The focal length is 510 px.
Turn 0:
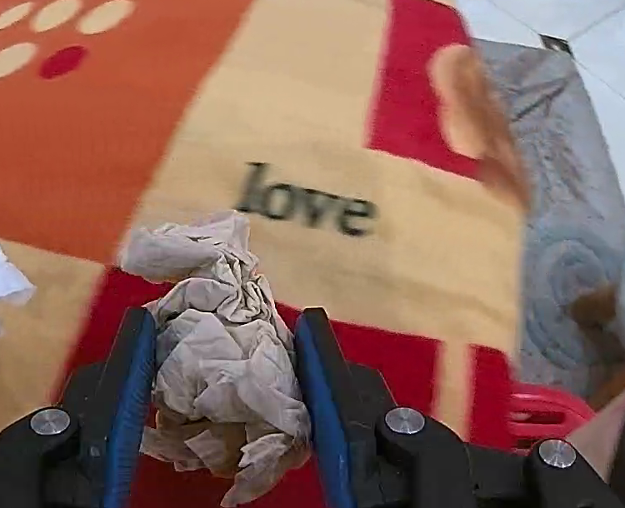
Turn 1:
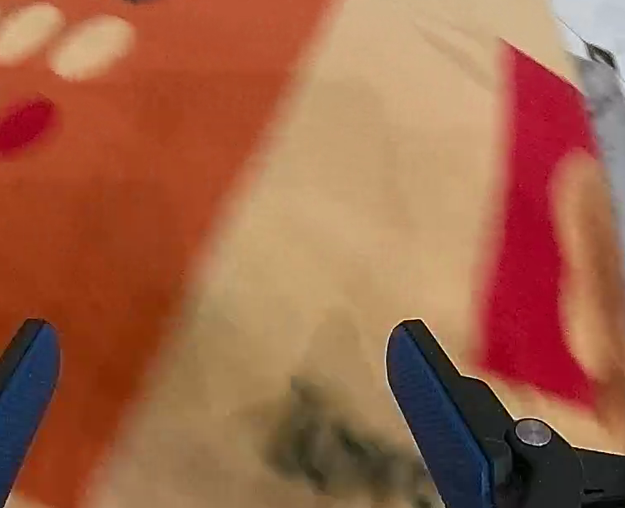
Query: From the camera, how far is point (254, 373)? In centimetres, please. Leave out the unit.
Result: 13.9
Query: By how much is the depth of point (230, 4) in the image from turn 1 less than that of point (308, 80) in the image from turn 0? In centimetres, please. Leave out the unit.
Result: 3.6
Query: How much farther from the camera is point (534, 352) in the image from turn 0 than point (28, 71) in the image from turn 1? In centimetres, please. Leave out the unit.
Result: 50.5
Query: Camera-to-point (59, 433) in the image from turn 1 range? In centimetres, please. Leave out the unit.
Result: 12.5
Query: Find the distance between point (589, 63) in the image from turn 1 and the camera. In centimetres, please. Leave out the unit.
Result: 96.5
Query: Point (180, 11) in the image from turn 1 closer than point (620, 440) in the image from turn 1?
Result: nope
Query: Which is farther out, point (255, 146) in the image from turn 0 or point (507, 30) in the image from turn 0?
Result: point (507, 30) in the image from turn 0
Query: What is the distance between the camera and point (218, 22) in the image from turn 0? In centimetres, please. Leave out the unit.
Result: 27.0
